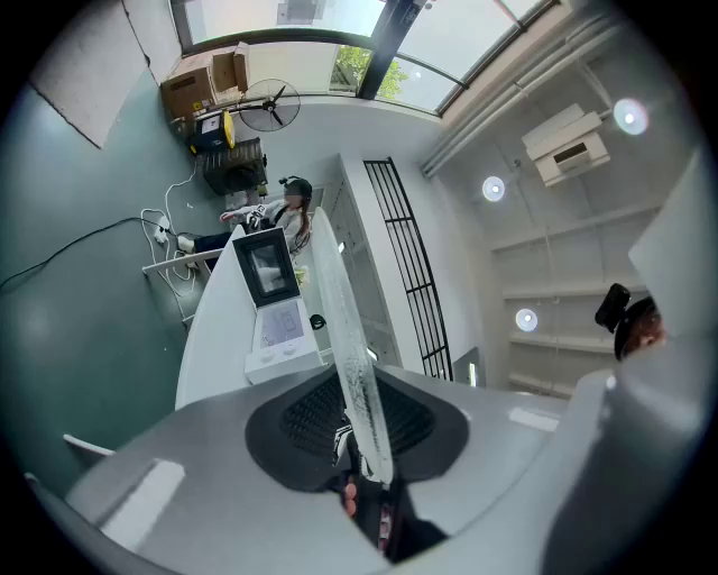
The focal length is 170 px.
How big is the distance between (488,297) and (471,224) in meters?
1.747

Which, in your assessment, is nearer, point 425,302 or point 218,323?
point 218,323

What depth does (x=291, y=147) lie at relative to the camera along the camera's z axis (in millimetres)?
2384

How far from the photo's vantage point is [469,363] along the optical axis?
3399 millimetres

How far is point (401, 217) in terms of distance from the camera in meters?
3.262

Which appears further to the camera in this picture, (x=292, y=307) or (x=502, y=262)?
(x=502, y=262)

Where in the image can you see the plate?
(350, 361)

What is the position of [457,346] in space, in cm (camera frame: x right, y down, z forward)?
(224.4, 131.6, 325.3)

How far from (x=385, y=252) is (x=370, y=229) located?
47.4 cm

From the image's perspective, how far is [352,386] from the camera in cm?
9.6

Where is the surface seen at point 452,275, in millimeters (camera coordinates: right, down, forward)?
(2129, -231, 3363)

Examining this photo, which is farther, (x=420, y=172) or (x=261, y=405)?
(x=420, y=172)

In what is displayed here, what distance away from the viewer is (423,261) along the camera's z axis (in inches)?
128.38

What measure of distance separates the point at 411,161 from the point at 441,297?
10.924 feet

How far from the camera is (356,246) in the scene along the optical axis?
368.6cm

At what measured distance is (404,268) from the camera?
3144 mm

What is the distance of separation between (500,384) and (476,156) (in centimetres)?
525.4

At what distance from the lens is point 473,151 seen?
2650 millimetres
